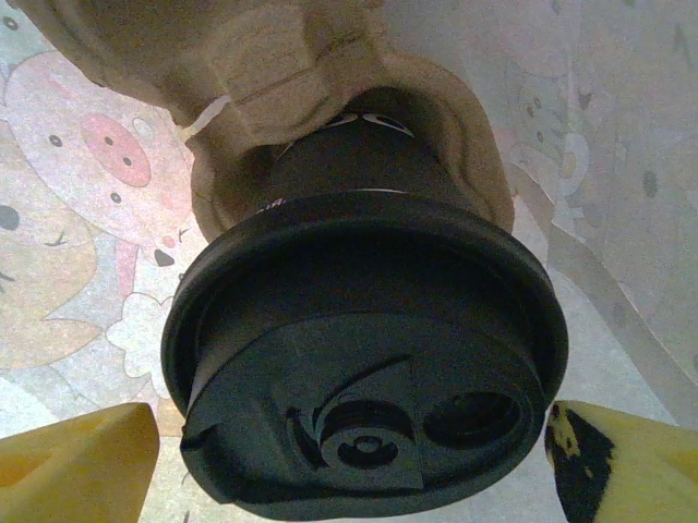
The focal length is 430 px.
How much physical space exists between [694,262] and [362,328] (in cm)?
23.4

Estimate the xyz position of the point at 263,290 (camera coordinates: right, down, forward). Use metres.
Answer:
(-0.013, 0.005, 0.071)

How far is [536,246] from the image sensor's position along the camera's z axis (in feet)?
0.716

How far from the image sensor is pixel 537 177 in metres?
0.193

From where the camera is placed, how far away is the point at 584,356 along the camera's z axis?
10.60 inches

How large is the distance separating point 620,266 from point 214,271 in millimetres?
227

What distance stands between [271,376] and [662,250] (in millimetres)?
230

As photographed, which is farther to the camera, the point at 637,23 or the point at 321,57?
the point at 637,23

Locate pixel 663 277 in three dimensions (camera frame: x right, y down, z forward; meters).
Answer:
(0.172, 0.008, 0.228)

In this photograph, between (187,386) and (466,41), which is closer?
(187,386)

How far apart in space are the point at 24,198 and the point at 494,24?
158 mm

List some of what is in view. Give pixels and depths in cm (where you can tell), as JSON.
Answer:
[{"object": "carrier", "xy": [273, 65]}, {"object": "takeout coffee", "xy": [365, 360], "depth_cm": 6.9}]

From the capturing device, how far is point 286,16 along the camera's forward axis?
0.357 feet

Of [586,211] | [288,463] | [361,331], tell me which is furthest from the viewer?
[586,211]

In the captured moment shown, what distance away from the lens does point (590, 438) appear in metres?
0.077

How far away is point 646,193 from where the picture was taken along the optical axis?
7.77 inches

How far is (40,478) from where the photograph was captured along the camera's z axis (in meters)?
0.062

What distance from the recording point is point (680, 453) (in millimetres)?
69
